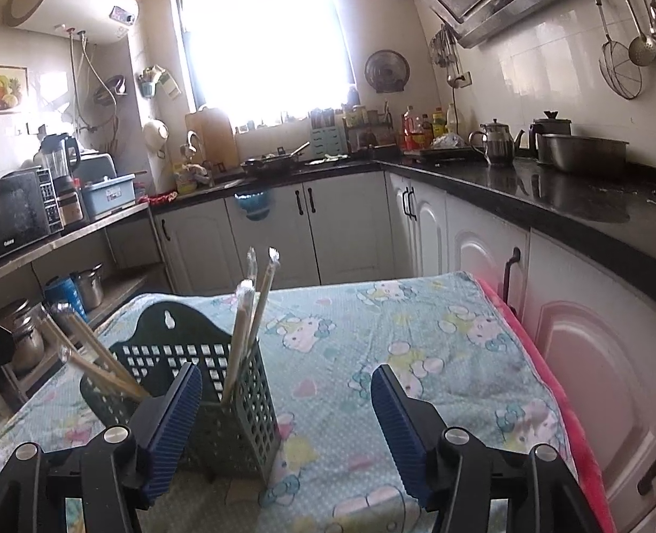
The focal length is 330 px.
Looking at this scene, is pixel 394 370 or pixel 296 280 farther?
pixel 296 280

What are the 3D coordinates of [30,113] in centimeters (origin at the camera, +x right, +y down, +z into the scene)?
(-143.9, -82.4, 99.0)

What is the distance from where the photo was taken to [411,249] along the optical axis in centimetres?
132.8

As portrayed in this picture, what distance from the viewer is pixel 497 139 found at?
2.856 feet

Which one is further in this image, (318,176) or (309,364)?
(318,176)

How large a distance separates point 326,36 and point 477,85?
1125mm

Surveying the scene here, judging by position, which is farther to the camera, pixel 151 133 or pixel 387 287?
pixel 151 133

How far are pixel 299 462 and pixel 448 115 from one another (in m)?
1.81

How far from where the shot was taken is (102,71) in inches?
57.46

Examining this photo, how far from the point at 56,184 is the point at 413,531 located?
1.46m

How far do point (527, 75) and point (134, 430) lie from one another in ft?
4.69

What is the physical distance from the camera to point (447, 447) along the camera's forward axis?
7.0cm

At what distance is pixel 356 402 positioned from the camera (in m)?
0.34

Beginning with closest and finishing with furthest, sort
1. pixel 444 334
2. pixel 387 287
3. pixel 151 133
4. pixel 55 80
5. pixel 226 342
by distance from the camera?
pixel 226 342 → pixel 444 334 → pixel 387 287 → pixel 55 80 → pixel 151 133

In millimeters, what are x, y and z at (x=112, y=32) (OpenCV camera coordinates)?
(-1233, -1479, 1288)

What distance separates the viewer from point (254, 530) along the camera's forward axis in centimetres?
19.8

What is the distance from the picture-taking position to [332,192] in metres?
1.60

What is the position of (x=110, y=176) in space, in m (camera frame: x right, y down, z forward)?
(-1.156, -0.515, 1.449)

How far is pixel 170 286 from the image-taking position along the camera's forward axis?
1.72 meters

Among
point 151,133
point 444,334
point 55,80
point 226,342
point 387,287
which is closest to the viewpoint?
point 226,342

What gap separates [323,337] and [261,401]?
0.22 meters

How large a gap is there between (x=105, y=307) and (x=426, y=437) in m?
1.43

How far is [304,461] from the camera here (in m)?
0.27
